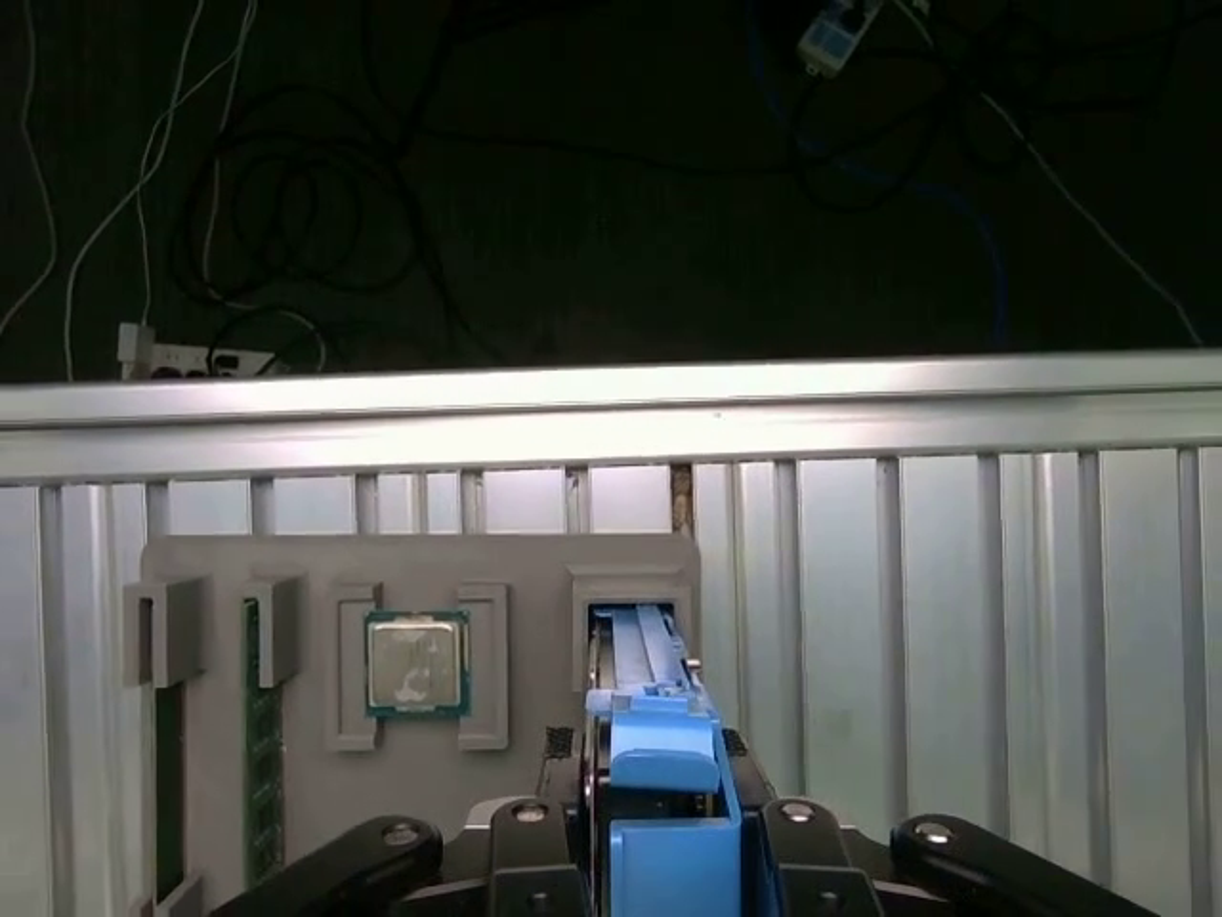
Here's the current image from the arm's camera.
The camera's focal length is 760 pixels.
For horizontal centring in the image, the processor chip has to move to the right.
From the grey holder block near column 485, row 726, the spot where the processor chip near column 413, row 650 is lies, in the camera's frame, 2.5 cm left, 2.8 cm up and 0.2 cm back.
